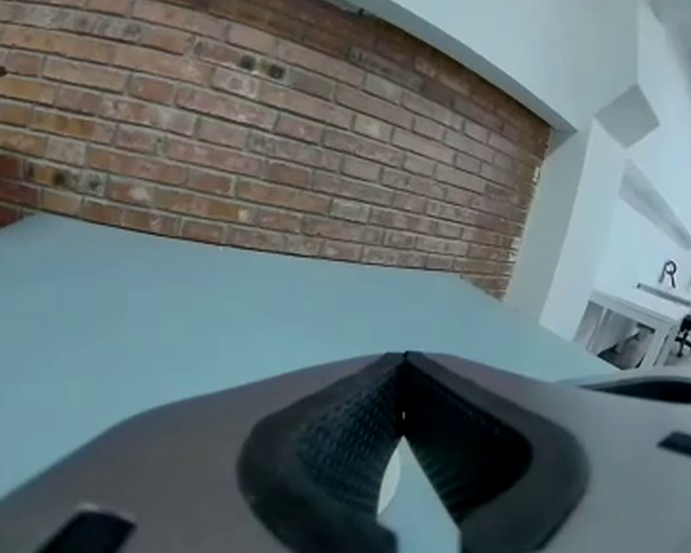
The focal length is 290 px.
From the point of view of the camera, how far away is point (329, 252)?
78.4 centimetres

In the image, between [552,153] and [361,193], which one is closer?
[361,193]

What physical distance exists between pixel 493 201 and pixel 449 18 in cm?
62.7

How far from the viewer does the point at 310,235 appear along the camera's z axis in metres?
0.75

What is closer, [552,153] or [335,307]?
[335,307]

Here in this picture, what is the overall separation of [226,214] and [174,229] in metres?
0.13

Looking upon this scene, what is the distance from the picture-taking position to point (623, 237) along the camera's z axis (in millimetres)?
1526

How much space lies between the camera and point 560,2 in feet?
1.72

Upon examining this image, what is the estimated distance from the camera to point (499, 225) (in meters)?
0.95

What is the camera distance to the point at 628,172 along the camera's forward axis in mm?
1066

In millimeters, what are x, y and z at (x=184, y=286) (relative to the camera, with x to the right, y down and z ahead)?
(-269, 24, 471)

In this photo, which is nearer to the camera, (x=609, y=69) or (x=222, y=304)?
(x=222, y=304)

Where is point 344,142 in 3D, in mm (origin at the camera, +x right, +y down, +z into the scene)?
(-11, -340, 680)

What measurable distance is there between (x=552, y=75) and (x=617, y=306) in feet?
3.81

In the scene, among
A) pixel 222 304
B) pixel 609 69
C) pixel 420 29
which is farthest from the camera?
pixel 609 69

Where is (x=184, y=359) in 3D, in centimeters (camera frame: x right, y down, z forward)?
(-18.7, 10.0, 32.6)

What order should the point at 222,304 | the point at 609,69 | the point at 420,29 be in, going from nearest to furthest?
the point at 222,304
the point at 420,29
the point at 609,69

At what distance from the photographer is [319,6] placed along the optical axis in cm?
51.4

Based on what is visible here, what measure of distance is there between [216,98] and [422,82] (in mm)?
547

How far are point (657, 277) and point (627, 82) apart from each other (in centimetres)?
328.8

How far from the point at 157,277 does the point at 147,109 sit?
1.233 feet

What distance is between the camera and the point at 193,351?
0.34 metres

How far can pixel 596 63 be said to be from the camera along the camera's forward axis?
626mm
